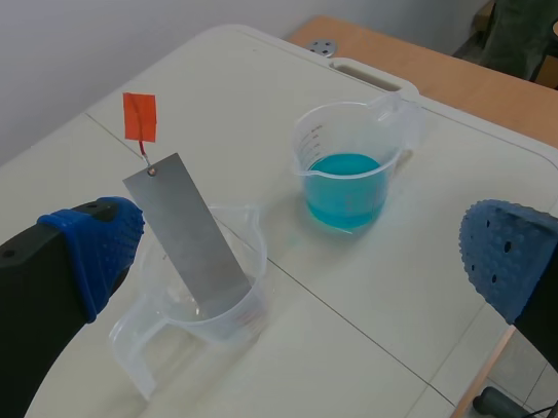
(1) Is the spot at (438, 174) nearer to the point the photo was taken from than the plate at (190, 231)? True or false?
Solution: false
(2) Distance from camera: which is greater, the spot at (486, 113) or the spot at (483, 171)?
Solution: the spot at (486, 113)
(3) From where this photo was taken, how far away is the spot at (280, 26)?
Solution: approx. 95.4 cm
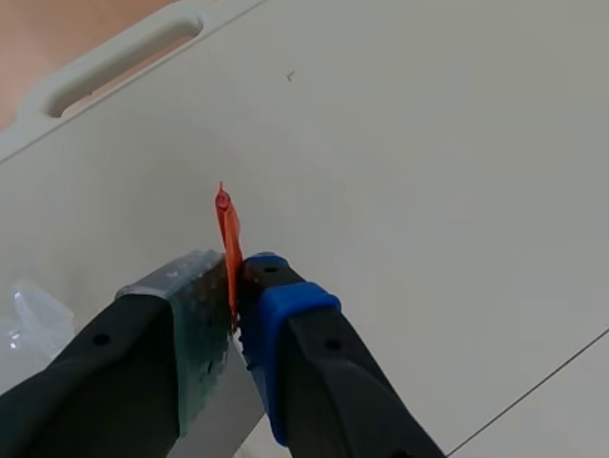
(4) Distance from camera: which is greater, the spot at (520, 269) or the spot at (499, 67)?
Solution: the spot at (499, 67)
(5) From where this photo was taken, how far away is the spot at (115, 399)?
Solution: approx. 8.3 cm
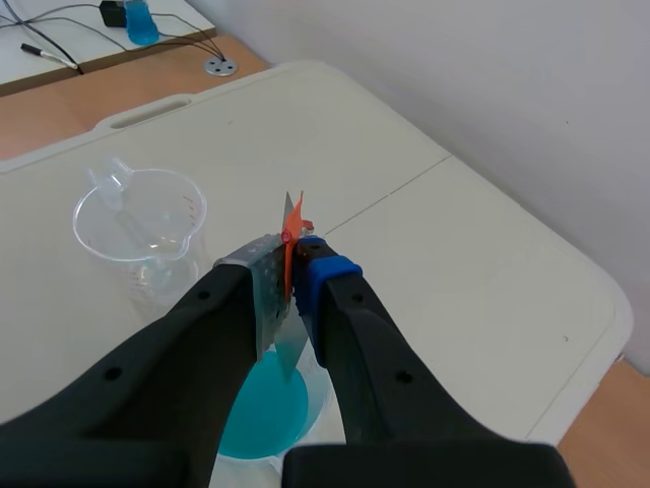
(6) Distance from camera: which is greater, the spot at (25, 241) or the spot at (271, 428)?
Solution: the spot at (25, 241)
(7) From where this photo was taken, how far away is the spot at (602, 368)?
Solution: approx. 37.1 cm
